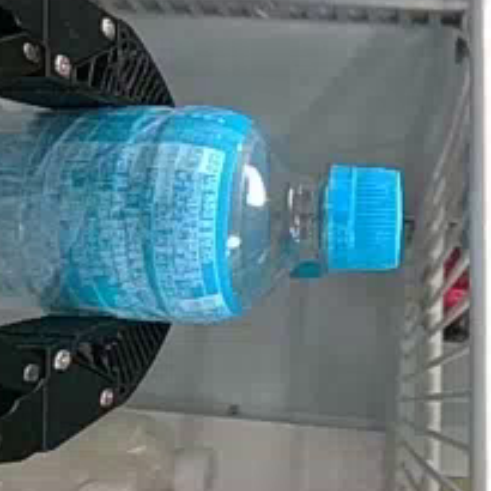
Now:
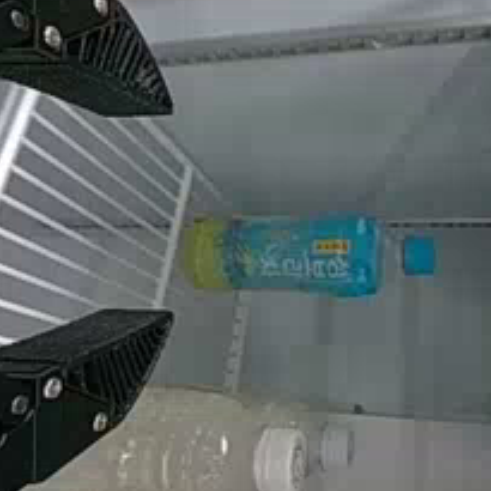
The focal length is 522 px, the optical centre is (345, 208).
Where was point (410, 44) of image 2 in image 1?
[304, 18]
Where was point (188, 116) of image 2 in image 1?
hidden
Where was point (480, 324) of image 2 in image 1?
[369, 324]
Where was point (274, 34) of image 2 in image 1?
out of view
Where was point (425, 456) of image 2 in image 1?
[300, 464]
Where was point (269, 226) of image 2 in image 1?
hidden
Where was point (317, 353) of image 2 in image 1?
[192, 348]
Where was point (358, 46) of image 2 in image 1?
[240, 13]
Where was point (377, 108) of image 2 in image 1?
[265, 89]
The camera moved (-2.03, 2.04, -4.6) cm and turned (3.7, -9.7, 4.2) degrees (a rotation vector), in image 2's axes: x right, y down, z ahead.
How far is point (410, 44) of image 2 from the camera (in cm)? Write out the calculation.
Same point in image 1: (304, 18)
Lens distortion: small
Without the rotation = (304, 18) rotated by (-3.7, 9.7, -4.2) degrees = (380, 56)
Parallax in x = 380 - 410 = -30 px
Pixels from centre = 380 - 345 = 35 px
Depth = (focal length × move right - pixels from centre × move ahead) / parallax = (522 × (-2.03) - 35 × (-4.6)) / (-30) = (-1059.66 - (-161)) / (-30) = -898.66 / (-30) = 30.0 cm
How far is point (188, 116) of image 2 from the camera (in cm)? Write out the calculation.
Same point in image 1: hidden, so can't triangulate
Depth by eye ≈ 38.1 cm
